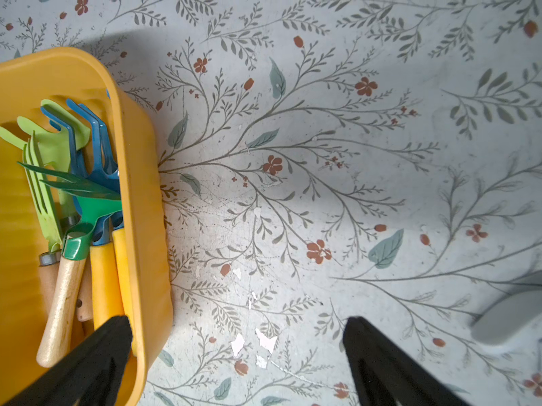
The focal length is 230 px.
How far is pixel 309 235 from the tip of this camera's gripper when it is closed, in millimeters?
116

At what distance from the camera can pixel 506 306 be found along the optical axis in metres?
0.185

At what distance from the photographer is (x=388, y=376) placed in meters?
0.076

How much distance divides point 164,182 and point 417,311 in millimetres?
236

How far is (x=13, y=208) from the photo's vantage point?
190 mm

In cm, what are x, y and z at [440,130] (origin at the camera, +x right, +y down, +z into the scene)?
(12.7, -5.2, 19.2)

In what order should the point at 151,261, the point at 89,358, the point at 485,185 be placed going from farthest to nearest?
the point at 485,185
the point at 151,261
the point at 89,358

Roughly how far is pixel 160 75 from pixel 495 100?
0.889 ft

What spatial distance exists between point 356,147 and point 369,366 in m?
0.149

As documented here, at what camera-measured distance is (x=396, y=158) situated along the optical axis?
19.4cm

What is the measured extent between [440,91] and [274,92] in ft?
0.412

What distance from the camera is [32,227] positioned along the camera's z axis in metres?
0.203

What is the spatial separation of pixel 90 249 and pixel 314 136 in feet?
0.697

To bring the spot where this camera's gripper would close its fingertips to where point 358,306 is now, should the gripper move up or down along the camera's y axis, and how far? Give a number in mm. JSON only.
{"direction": "down", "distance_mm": 29}

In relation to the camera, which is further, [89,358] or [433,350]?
[433,350]

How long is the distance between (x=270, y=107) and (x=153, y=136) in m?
0.108

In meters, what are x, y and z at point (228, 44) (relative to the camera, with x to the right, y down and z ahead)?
(-0.039, -0.134, 0.200)

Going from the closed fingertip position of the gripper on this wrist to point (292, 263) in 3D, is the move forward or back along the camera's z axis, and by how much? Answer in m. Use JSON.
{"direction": "forward", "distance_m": 0.106}

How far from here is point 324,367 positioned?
201mm

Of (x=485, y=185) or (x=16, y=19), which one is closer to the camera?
(x=485, y=185)

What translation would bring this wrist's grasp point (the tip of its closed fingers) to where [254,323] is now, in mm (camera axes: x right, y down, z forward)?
(-3, 50, 109)

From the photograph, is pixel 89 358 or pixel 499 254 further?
pixel 499 254

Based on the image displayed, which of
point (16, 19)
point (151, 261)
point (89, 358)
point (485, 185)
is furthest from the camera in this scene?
point (16, 19)

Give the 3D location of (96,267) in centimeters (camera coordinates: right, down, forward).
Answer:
(-15.0, 5.2, 17.9)

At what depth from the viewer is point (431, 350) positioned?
195 millimetres

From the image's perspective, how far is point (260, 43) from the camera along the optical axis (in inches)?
7.81

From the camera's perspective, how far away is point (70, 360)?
0.062 meters
